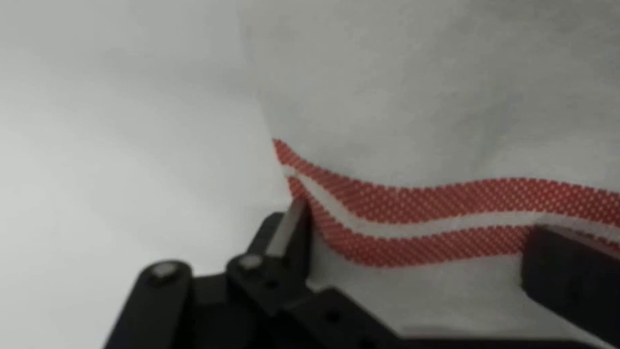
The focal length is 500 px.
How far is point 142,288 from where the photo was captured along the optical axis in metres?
0.107

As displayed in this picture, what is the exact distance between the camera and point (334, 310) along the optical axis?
0.309ft

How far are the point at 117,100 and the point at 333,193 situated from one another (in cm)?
7.4

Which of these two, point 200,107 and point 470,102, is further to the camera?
point 200,107

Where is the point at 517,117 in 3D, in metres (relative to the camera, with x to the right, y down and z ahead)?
(0.055, -0.015, 0.130)

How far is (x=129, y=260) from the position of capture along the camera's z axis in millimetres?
186

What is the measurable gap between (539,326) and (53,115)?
0.167 m

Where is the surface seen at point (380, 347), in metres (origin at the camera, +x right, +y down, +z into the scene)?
(0.012, 0.029, 0.085)

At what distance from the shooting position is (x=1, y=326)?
217 millimetres

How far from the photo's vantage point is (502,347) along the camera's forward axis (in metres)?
0.094

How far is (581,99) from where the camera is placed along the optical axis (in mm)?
123

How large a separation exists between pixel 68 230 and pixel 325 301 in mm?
128

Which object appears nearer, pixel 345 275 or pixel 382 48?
pixel 382 48

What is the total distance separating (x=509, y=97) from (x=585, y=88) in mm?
18

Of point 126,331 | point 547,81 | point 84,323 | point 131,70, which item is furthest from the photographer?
point 84,323

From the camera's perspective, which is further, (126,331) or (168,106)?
(168,106)

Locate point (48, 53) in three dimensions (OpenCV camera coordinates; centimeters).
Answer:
(-8.1, -3.8, 15.6)

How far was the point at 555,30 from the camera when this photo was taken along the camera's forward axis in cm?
11.9

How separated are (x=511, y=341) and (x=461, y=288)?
2.25 inches

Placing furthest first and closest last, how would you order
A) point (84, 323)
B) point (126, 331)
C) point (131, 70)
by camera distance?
point (84, 323)
point (131, 70)
point (126, 331)

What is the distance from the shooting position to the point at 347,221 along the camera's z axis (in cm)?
15.2

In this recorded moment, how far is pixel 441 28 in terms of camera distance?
127 mm

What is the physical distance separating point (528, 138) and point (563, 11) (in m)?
0.033
